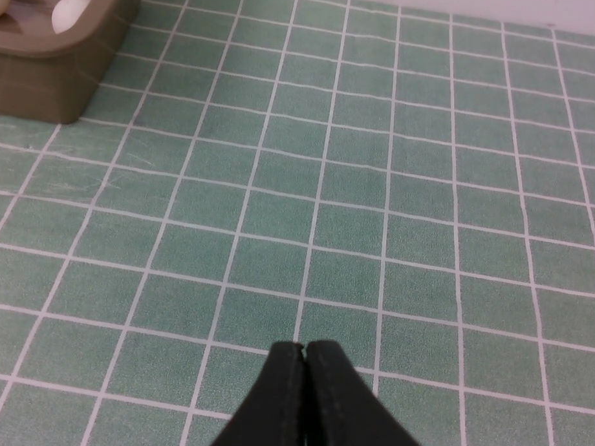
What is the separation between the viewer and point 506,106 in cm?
49.1

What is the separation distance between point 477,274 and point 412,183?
0.082m

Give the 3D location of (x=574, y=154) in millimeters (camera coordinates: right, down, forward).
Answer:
(215, -53, 464)

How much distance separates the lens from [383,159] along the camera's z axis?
0.438 meters

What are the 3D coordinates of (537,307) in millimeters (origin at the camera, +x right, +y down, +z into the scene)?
(151, 54, 373)

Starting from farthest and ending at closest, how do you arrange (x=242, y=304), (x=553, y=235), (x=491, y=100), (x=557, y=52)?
(x=557, y=52) → (x=491, y=100) → (x=553, y=235) → (x=242, y=304)

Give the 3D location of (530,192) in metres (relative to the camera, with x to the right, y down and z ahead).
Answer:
(0.170, -0.022, 0.433)

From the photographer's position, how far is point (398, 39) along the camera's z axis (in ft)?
1.749

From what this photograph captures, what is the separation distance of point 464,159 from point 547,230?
79 millimetres

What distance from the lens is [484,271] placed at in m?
0.385

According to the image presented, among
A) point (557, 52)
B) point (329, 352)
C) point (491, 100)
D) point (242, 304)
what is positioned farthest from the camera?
point (557, 52)

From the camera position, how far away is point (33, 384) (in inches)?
12.15

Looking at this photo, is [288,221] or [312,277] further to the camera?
[288,221]

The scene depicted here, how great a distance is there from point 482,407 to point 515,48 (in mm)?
351

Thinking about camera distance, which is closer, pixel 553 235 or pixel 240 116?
pixel 553 235

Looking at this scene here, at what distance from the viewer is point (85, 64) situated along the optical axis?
397mm

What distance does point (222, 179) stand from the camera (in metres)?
0.410

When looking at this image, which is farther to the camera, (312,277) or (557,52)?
(557,52)

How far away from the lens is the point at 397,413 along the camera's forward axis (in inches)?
12.63

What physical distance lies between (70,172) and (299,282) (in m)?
0.176

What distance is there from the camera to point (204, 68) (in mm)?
482

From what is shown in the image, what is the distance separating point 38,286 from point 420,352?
0.751ft

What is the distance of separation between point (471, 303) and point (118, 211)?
0.234 metres
